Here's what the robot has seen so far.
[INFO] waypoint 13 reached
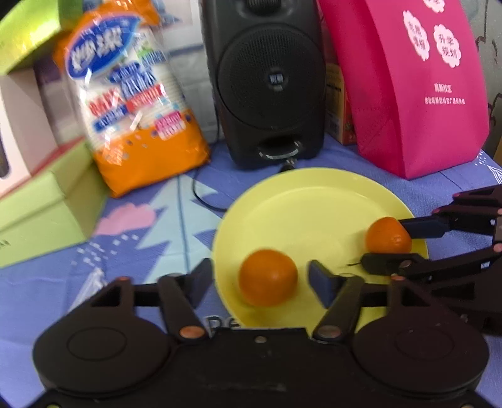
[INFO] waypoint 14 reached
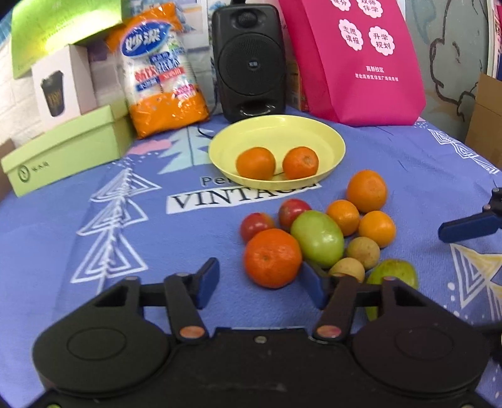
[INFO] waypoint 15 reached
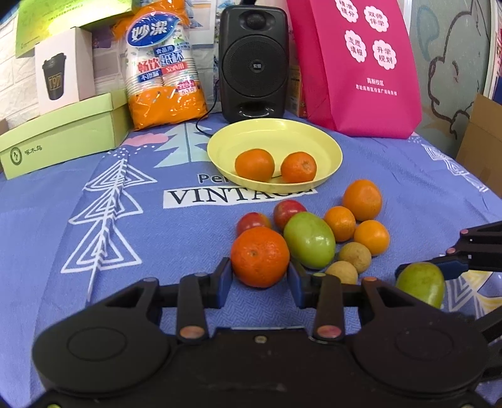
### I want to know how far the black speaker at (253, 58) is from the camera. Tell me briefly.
0.35 metres, roughly.

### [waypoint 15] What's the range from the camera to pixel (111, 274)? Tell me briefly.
About 0.16 metres from the camera.

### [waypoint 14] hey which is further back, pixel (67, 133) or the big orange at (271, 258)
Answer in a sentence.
It's pixel (67, 133).

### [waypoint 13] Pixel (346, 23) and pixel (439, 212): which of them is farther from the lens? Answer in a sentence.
Pixel (346, 23) is the more distant one.

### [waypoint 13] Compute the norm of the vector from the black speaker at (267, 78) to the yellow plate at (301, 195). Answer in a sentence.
My estimate is 0.13 metres.

